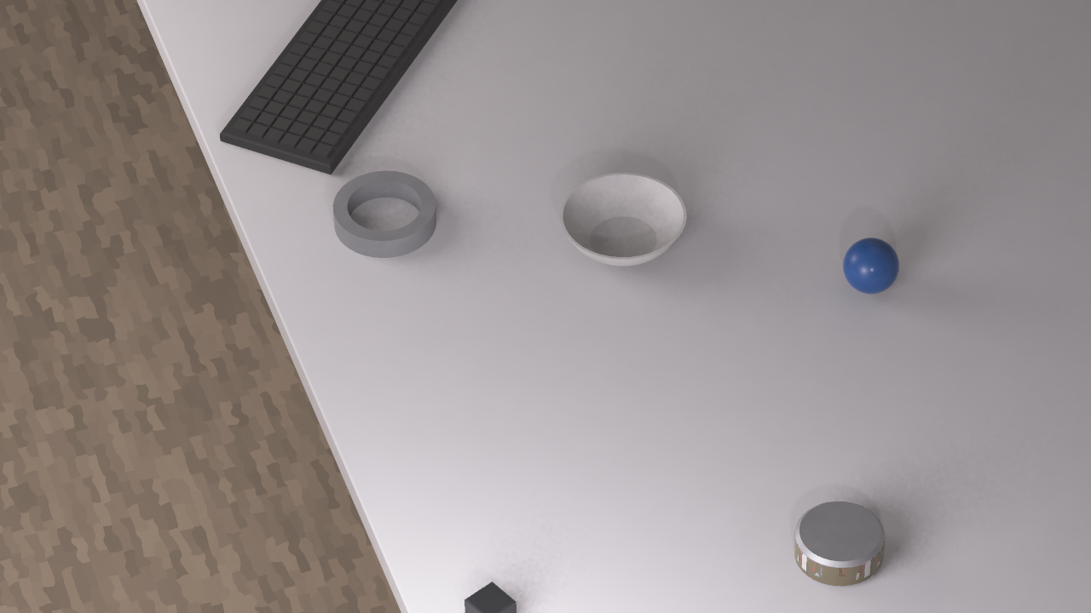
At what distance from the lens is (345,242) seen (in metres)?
4.416

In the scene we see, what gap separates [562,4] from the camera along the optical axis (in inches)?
184.49

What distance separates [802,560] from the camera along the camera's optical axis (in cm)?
407.5

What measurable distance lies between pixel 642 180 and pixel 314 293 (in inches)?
14.07

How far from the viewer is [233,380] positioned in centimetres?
539.9

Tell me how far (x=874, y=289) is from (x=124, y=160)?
1633mm

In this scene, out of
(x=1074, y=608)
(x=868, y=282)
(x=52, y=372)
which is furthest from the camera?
(x=52, y=372)

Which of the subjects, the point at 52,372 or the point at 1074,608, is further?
the point at 52,372

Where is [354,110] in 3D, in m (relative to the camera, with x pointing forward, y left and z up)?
(4.543, 0.201, 0.207)

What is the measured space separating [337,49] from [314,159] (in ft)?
0.561

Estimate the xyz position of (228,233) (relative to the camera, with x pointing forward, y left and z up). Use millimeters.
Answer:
(5590, 410, 94)

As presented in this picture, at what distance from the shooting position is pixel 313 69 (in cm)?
459.5

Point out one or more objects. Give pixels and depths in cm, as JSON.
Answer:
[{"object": "ball", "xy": [871, 266], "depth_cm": 431.8}, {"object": "can", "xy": [839, 543], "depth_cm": 406.9}]

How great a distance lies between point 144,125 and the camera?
5742 millimetres

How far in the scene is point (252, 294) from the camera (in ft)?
18.076

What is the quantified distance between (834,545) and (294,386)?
1.452m

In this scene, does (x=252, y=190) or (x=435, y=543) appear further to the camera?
(x=252, y=190)

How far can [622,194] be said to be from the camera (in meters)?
4.440
